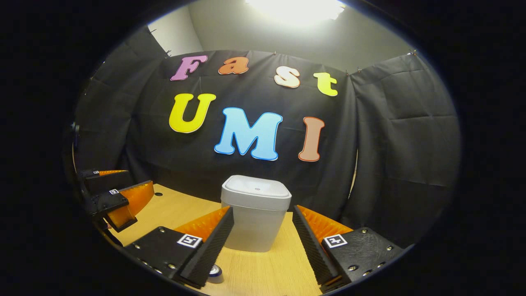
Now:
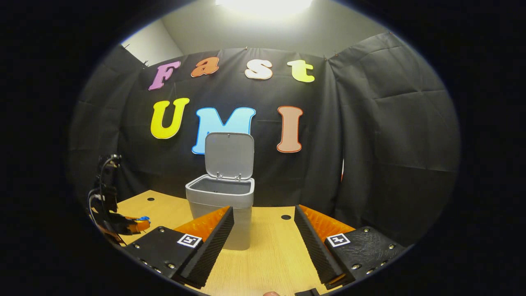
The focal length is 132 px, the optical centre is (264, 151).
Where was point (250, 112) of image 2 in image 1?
[277, 118]
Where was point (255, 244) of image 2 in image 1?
[275, 246]
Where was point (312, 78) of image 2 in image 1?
[335, 92]
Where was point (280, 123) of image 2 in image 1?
[304, 133]
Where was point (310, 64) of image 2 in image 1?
[334, 78]
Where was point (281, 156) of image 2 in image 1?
[301, 163]
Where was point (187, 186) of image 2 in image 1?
[223, 185]
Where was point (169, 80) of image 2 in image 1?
[194, 74]
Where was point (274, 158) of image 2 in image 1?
[294, 166]
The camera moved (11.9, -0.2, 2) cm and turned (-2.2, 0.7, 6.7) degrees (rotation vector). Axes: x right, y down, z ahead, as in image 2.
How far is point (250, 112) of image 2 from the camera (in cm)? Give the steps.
In image 1: (277, 118)
Lens distortion: too large to triangulate
Estimated depth ≈ 71.1 cm
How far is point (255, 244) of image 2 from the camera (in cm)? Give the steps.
In image 1: (275, 246)
Lens distortion: too large to triangulate
Estimated depth ≈ 38.6 cm
